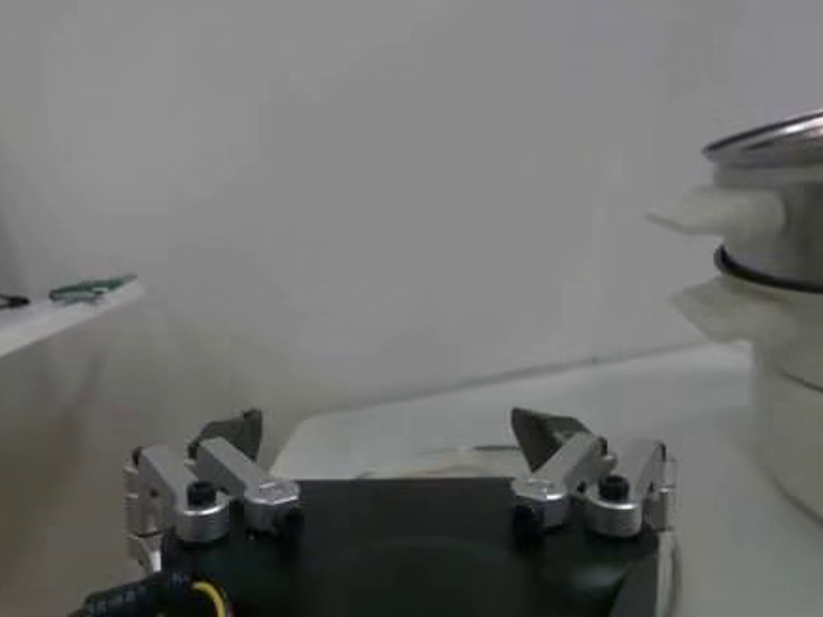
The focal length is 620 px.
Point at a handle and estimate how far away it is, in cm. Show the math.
Position in the image: (738, 214)
Edge pixels: (665, 208), (786, 217)
Span in the image = √((786 - 665)² + (217 - 208)²) = 121 px
True span ≈ 6.5 cm
Depth = focal length · true span / span in the image = 620 · 6.5 / 121 = 33.3 cm
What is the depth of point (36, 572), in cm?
87.7
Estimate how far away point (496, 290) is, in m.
0.681
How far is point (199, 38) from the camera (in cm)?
69.5
